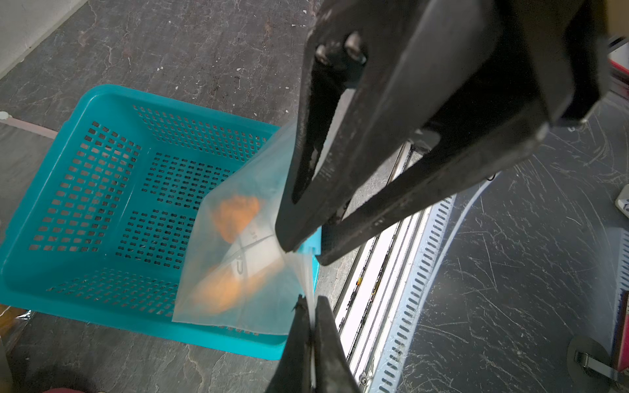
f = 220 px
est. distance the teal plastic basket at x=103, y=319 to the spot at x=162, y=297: 5.9 cm
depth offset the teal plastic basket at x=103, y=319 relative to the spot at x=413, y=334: -12.3 cm
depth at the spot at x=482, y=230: 41.9 cm
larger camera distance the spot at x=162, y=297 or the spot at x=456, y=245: The spot at x=456, y=245
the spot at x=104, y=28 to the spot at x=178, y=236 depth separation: 7.8 cm
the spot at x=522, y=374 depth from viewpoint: 36.7 cm
